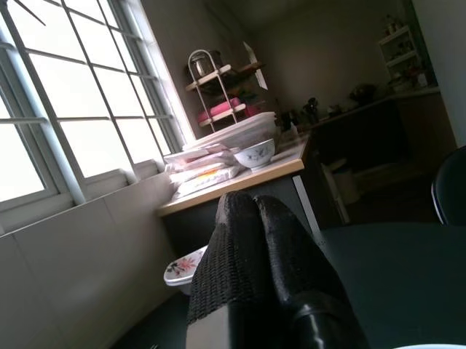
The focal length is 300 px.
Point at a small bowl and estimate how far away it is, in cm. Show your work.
Location: (255, 156)
Endpoints: (239, 163), (275, 149)
Size in pixels = sqrt((275 - 239)^2 + (163 - 149)^2) = 39 px
Actual size ≈ 10.0 cm
Depth = focal length * actual size / size in pixels = 300 * 10.0 / 39 = 76.9 cm
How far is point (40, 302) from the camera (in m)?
0.448
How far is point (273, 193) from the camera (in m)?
0.715
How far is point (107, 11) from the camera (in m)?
1.029
